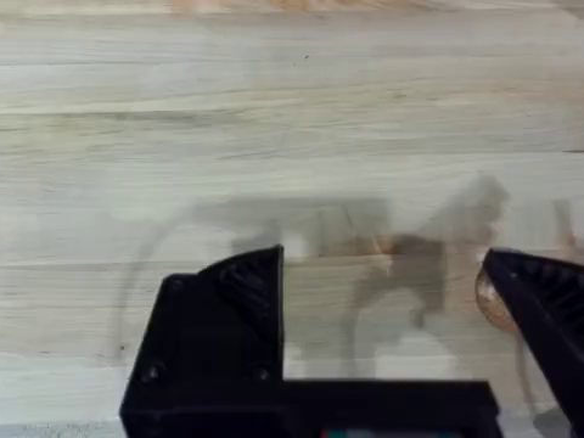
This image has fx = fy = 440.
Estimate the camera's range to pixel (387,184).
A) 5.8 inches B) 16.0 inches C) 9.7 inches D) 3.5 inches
B)
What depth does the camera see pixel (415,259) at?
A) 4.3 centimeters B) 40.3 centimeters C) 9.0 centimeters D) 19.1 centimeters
B)
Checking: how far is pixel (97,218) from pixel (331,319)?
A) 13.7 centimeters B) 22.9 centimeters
B)
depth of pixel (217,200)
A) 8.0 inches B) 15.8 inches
B)
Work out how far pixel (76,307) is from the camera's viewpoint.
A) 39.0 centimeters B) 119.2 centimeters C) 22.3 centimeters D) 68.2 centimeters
A)
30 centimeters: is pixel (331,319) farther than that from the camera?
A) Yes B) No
A)
